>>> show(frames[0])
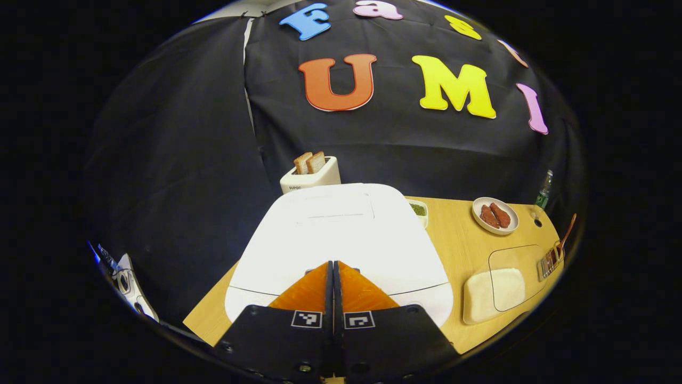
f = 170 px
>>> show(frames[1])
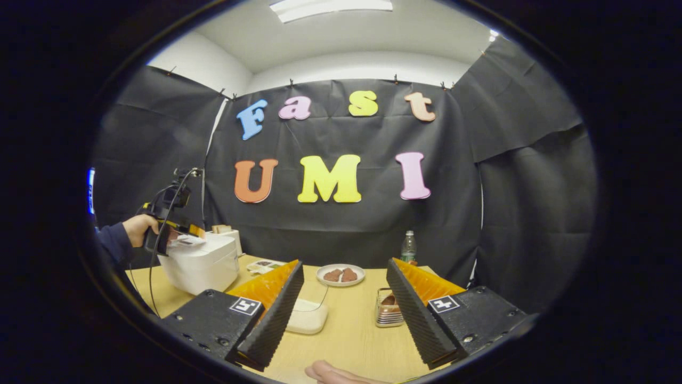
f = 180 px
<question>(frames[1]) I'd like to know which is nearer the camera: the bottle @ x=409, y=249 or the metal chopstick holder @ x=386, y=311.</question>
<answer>The metal chopstick holder.</answer>
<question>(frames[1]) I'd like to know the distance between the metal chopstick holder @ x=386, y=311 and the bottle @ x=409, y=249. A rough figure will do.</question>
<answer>400 millimetres.</answer>
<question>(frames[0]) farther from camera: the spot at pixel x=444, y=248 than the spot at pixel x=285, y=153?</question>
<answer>No.</answer>
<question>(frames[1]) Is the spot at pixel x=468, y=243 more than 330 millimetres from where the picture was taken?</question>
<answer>Yes.</answer>
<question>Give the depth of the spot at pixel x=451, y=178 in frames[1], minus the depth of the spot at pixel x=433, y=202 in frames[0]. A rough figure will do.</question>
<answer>339 millimetres.</answer>
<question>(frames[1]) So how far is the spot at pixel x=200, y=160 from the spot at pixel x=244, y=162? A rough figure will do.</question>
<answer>391 millimetres.</answer>
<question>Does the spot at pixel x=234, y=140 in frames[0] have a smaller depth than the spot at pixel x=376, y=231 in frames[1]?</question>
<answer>Yes.</answer>
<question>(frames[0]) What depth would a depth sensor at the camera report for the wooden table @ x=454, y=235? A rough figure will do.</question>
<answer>369 millimetres.</answer>
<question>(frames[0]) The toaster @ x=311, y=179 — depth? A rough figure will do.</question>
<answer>414 millimetres.</answer>
